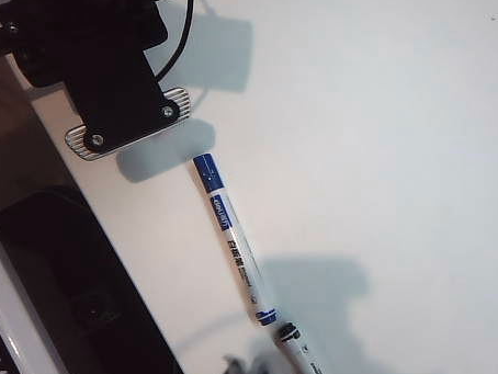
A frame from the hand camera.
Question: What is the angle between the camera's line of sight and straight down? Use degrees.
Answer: Approximately 9°

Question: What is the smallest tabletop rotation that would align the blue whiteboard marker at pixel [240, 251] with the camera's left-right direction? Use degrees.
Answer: Approximately 67°

